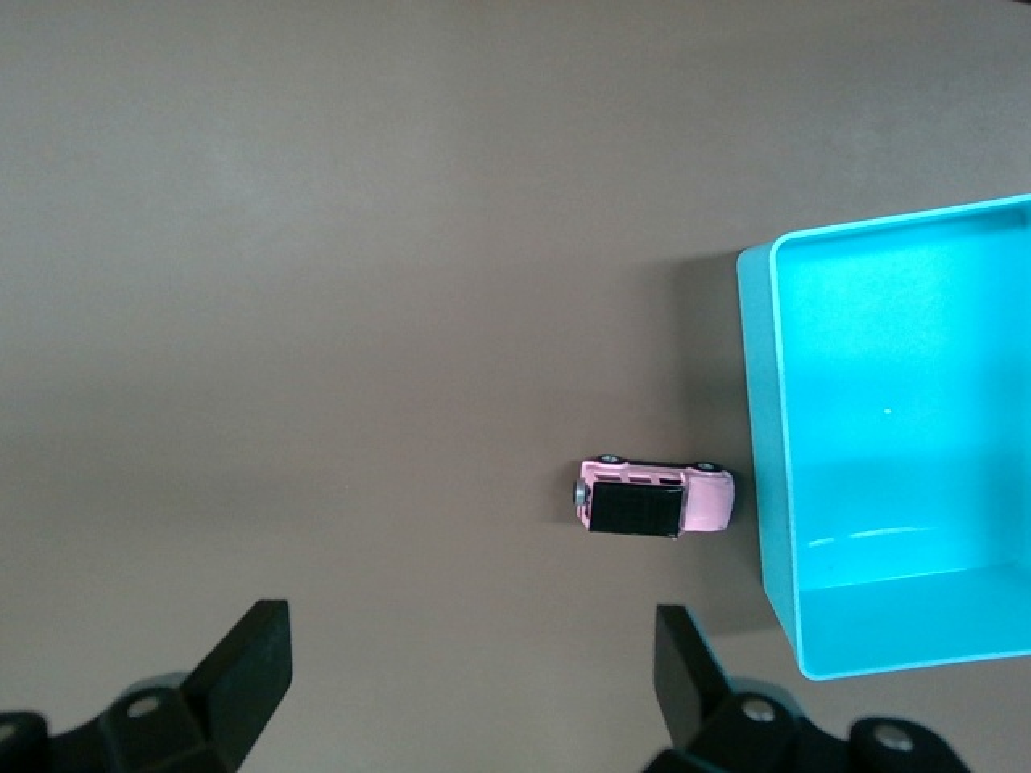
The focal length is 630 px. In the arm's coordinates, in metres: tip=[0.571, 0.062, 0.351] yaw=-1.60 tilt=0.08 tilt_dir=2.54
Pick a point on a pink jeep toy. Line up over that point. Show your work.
Pink jeep toy: pixel (624, 498)
Where the gripper would land: (520, 383)
Offset right in the image ≈ 0.080 m
Offset up in the image ≈ -0.084 m
Image right, in the arm's axes = (cos(yaw), sin(yaw)) = (cos(-1.60), sin(-1.60)) = (-0.029, -1.000)
Image up, in the arm's axes = (-sin(yaw), cos(yaw)) = (1.000, -0.029)
Move = offset right × image right + offset up × image up = 0.080 × (-0.029, -1.000) + (-0.084) × (1.000, -0.029) = (-0.086, -0.078) m
New position = tip + move = (0.571, 0.062) + (-0.086, -0.078) = (0.485, -0.016) m
Length of the move = √((-0.086)² + (-0.078)²) = 0.116 m
Lined up to begin with (within 0.02 m)? 0.116 ≥ 0.02, so no
